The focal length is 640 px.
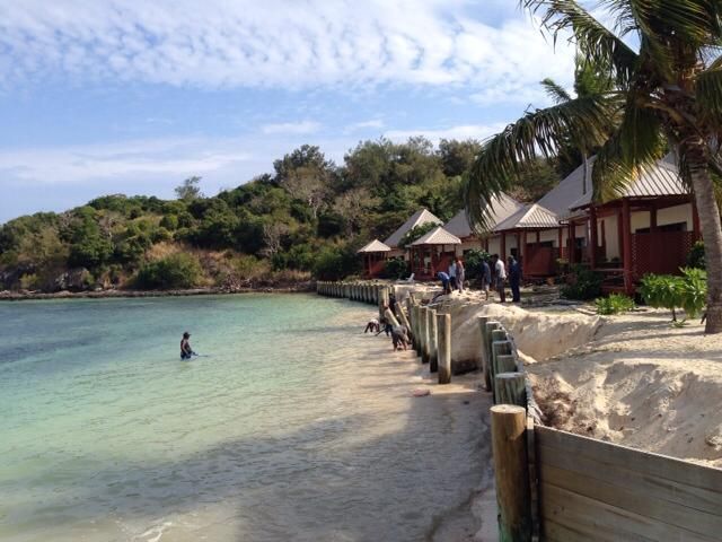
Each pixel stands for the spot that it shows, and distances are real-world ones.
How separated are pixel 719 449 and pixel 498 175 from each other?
5.22 meters

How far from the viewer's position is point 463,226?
3616 centimetres

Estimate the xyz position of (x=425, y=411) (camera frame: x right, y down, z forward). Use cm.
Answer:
(110, 238, 1085)

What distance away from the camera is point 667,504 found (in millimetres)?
3404

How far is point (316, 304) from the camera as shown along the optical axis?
41.7m

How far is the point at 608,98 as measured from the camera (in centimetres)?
984

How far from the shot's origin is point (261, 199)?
75.8 metres

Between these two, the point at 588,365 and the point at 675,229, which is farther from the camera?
the point at 675,229

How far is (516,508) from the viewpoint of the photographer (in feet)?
14.7

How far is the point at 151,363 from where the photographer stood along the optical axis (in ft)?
64.9

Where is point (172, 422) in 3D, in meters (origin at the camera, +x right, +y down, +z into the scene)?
(-3.39, 2.72, 11.49)

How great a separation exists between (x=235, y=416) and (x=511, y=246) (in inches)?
958

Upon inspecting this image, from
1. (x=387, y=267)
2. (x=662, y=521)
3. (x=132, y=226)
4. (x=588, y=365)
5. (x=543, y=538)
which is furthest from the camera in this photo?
(x=132, y=226)

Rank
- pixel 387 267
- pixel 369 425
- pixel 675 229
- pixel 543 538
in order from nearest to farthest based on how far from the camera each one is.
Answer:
pixel 543 538 → pixel 369 425 → pixel 675 229 → pixel 387 267

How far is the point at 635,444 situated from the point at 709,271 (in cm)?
423

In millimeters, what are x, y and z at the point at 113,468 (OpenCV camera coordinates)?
(-3511, 2791, 9078)

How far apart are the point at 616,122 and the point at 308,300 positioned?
3658cm

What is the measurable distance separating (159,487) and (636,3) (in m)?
8.78

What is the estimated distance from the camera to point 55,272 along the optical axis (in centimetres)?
7275

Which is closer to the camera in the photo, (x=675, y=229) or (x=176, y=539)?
(x=176, y=539)

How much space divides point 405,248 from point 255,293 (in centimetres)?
2057

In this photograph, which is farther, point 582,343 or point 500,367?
point 582,343

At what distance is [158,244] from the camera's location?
71.9 metres
